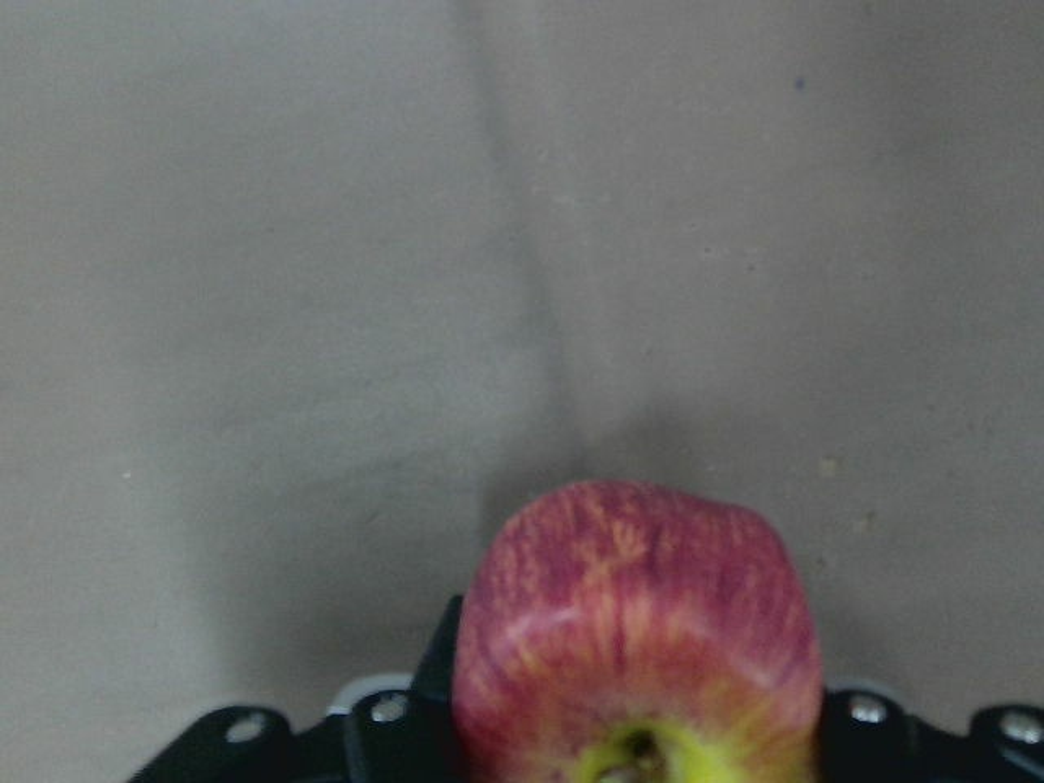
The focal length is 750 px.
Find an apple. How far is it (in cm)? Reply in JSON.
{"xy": [640, 648], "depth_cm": 10.2}
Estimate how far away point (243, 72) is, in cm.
16.1
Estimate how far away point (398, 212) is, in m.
0.16
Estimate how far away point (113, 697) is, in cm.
17.5
